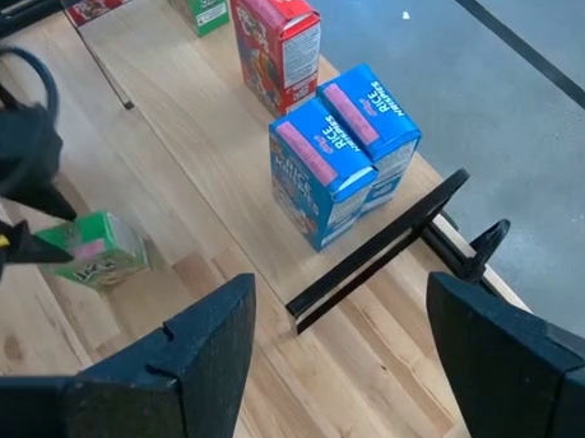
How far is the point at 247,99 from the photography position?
1.419 feet

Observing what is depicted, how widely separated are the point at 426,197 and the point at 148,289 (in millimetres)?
349

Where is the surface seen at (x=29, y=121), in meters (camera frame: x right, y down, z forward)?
(-0.189, -0.070, 0.301)

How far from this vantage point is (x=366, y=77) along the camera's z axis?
28.9cm

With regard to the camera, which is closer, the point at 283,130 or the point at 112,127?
the point at 283,130

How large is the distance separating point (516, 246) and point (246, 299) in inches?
60.70

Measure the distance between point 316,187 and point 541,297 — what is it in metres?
1.382

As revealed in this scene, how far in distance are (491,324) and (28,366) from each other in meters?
0.552

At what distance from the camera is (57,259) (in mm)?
377

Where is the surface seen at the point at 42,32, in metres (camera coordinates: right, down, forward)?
(-0.393, -0.294, 0.656)

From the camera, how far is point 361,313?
19.71 inches

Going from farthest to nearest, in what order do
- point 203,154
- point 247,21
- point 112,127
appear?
point 112,127
point 203,154
point 247,21

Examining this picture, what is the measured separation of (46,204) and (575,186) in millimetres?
1692

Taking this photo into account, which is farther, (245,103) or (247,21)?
(245,103)

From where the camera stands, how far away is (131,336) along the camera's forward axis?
0.493m

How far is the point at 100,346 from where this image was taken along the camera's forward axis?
1.604 feet

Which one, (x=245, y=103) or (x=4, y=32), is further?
(x=4, y=32)

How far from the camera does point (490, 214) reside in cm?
145.6

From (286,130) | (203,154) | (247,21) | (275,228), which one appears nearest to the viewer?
(286,130)

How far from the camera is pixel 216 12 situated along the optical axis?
0.446 meters

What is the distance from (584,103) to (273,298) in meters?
1.734

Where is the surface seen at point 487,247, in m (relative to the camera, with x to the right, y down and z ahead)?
(0.234, 0.034, 0.485)

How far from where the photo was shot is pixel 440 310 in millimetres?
94
